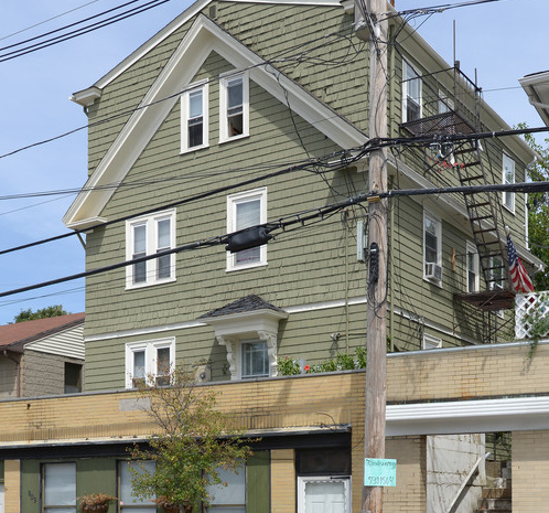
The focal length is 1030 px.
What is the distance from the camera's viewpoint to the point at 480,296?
81.5 ft

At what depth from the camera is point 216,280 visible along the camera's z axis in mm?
23834

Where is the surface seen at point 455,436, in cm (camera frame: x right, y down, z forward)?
(355, 353, 2022)

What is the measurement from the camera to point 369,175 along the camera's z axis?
50.9ft

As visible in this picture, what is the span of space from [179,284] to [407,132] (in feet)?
21.0

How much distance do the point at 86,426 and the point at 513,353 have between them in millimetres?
8940

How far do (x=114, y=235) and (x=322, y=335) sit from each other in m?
6.88

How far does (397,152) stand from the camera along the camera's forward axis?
22337mm

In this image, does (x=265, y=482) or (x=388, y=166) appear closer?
(x=265, y=482)

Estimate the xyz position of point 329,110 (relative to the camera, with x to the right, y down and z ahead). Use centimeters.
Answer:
(117, -314, 2225)

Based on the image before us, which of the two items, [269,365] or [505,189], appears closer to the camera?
[505,189]

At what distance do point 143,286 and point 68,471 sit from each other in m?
5.82

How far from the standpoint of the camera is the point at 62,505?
67.9 ft

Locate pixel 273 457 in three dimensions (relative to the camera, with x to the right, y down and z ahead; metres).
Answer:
(-0.01, 3.59, 18.29)

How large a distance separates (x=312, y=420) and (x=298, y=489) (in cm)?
124

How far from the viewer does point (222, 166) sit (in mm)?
24155

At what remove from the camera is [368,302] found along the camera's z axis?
15.5 metres

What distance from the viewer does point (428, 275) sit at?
23902 millimetres

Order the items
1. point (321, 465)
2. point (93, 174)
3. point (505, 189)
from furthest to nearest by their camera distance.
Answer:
point (93, 174) → point (321, 465) → point (505, 189)

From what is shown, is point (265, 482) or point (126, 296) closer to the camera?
point (265, 482)

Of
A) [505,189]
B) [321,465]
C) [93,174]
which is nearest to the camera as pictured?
[505,189]

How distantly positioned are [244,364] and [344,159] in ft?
18.4

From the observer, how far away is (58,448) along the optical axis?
820 inches
